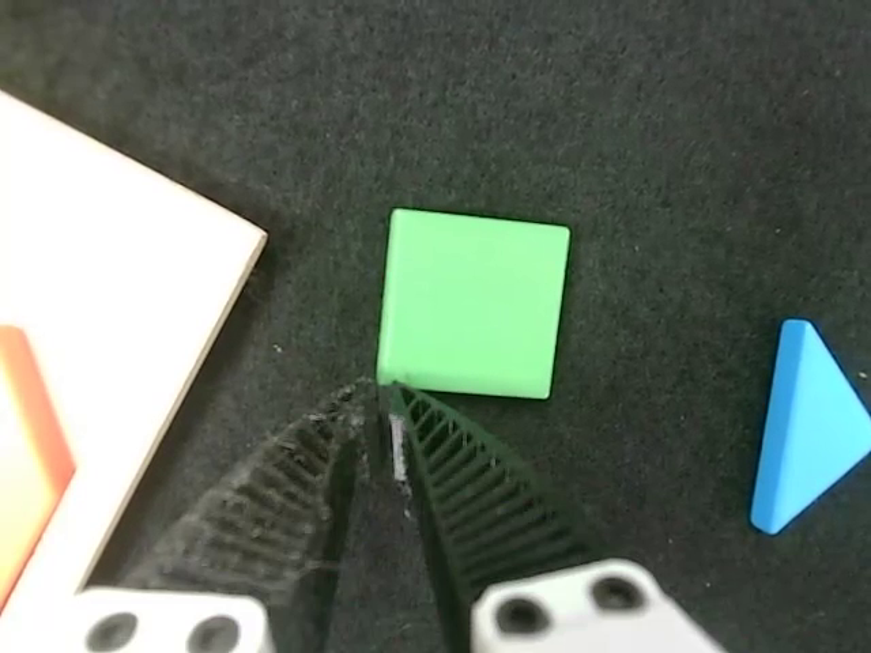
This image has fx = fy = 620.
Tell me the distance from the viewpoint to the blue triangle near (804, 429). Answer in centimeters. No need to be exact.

About 14 centimeters

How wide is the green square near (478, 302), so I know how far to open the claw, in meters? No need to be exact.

About 0.04 meters

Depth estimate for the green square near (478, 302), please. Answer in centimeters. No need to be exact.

About 13 centimeters

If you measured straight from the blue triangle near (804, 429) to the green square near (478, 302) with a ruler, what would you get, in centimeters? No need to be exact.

About 8 centimeters

